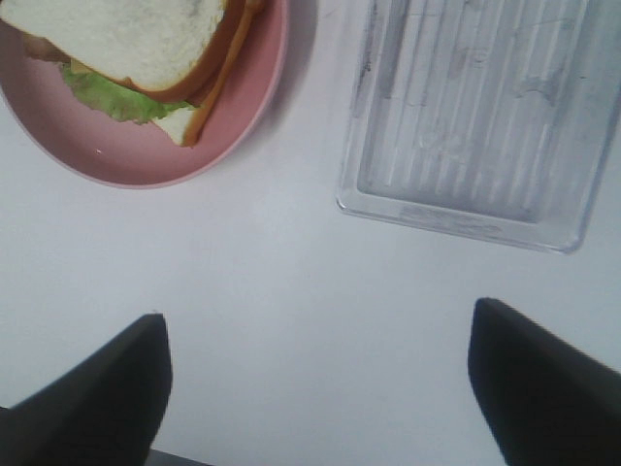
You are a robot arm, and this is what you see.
- Looking down the gripper's axis, how far ahead of the tips is the bread slice at (158, 48)?
1: 10.6 centimetres
2: 18.6 centimetres
3: 6.1 centimetres
4: 32.6 centimetres
- 2
- Compute the lateral displacement of the bread slice at (158, 48) from the center of the fingertips.
1: right: 8.0 centimetres
2: left: 8.0 centimetres
- 2
- How should the jaws travel relative to themselves to get to the sandwich?
1: left: 9.0 centimetres; down: 5.4 centimetres; forward: 18.6 centimetres
2: right: 9.0 centimetres; up: 5.4 centimetres; forward: 18.6 centimetres
3: right: 9.0 centimetres; down: 5.4 centimetres; forward: 18.6 centimetres
4: left: 9.0 centimetres; up: 5.4 centimetres; forward: 18.6 centimetres
- 4
